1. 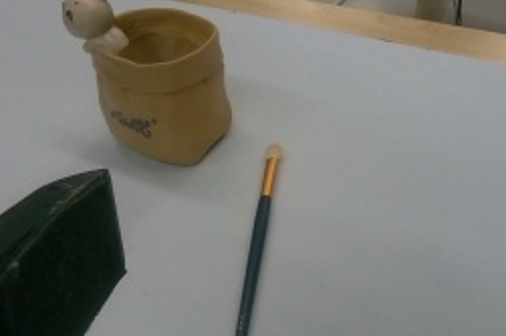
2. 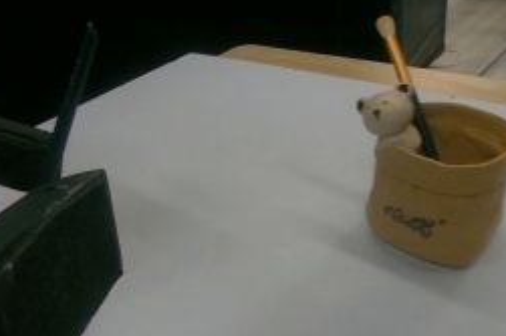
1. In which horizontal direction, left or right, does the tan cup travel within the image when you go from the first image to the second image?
right
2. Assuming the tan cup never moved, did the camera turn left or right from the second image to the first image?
right
